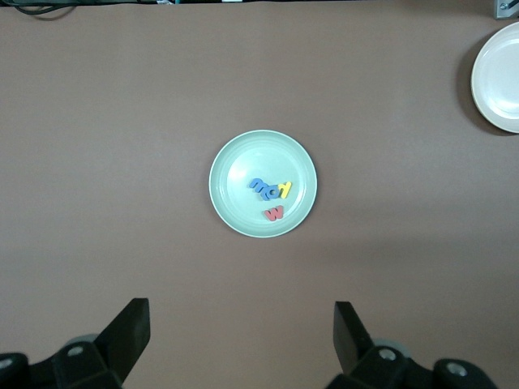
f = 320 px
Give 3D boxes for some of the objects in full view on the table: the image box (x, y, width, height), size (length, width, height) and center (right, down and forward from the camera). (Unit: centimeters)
1. mint green plate: [209, 130, 108, 108]; [19.6, 19.6, 2.1]; [0.6, -2.0, 59.8] cm

